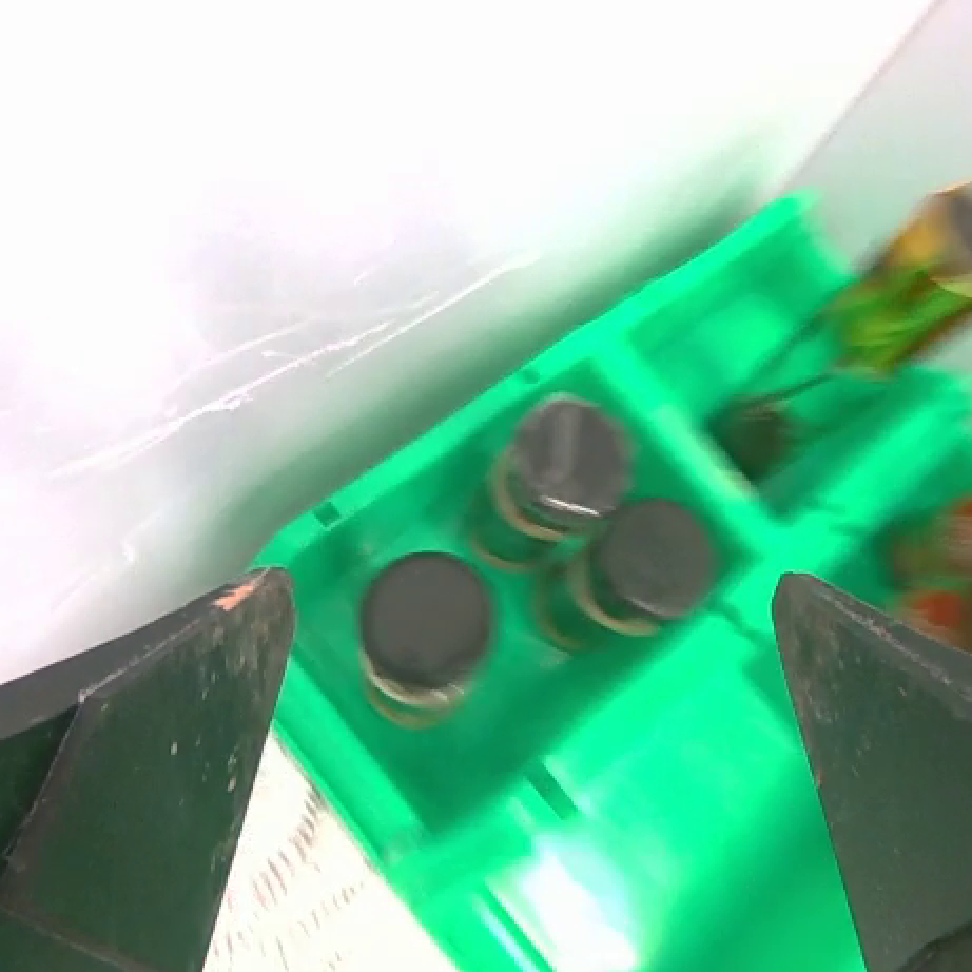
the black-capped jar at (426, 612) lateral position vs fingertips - 3.2 cm to the left
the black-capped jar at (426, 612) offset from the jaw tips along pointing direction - 4.7 cm
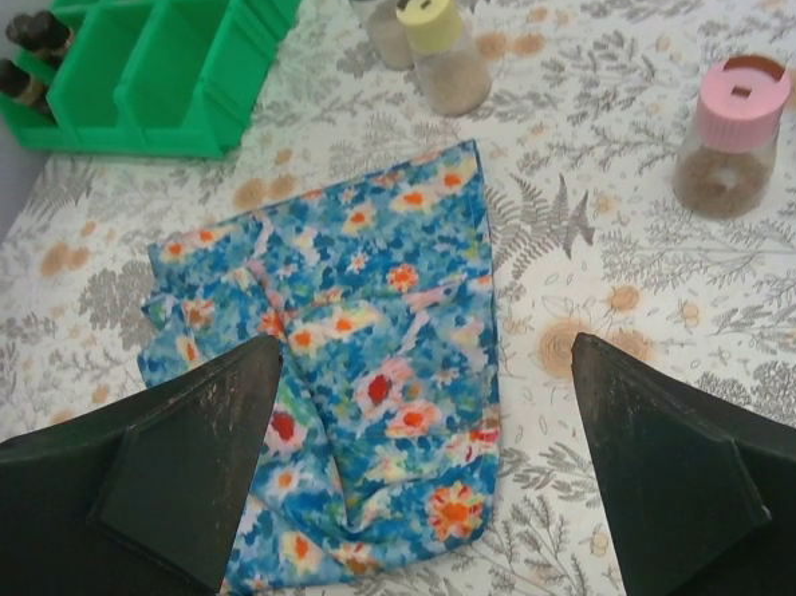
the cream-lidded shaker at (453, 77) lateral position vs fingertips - 2.1 cm to the right
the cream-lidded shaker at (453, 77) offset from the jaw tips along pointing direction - 35.2 cm
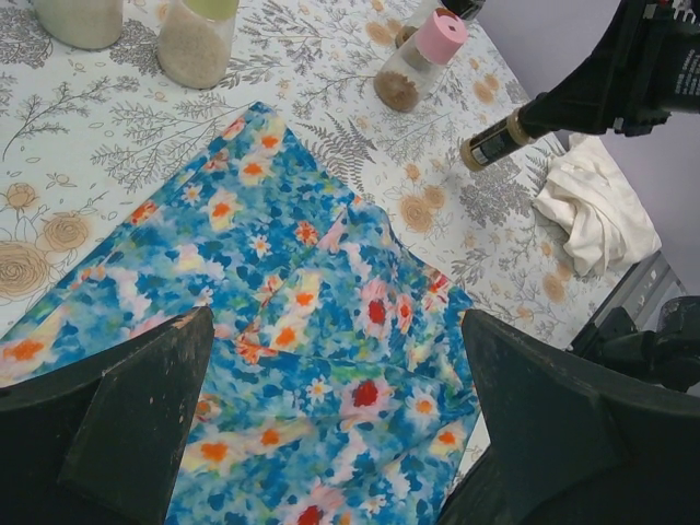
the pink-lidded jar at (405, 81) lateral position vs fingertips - 7.2 cm to the right
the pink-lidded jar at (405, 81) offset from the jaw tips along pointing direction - 39.5 cm
